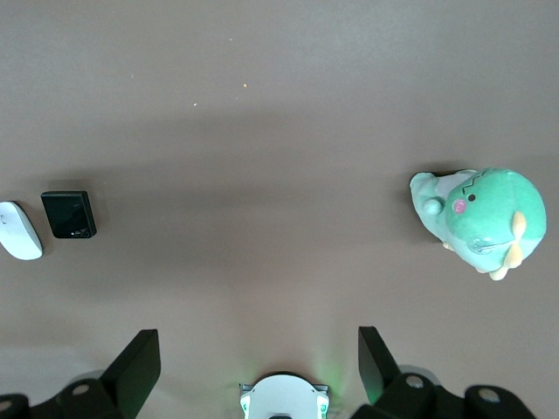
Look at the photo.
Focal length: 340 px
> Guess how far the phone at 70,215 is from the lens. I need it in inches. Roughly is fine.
22 inches
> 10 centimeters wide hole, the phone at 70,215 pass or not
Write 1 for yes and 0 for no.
1
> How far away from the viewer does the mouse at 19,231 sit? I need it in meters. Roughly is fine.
0.58 meters
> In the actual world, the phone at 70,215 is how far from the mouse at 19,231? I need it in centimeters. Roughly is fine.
10 centimeters
